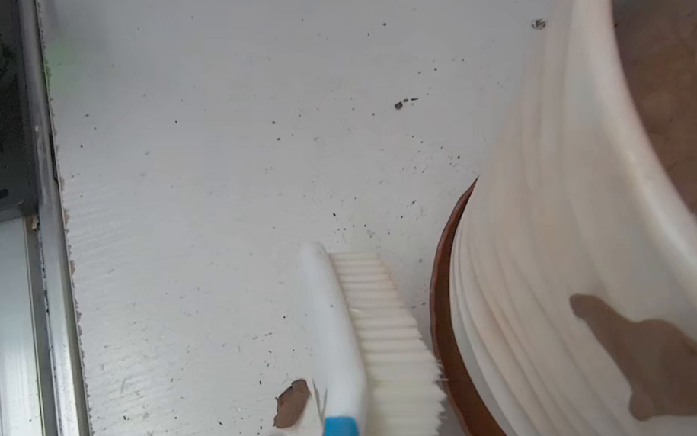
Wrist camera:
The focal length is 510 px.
What's the range from the camera to pixel x=51, y=244 in m? Roughly is fine.
approx. 0.26 m
Distance to pixel x=472, y=108 exceeds distance to pixel x=491, y=385 by how much in m? Roughly is fine.
approx. 0.13 m
Using depth, how far is pixel x=232, y=318 from pixel x=618, y=258 in m? Roughly is fine.
approx. 0.19 m
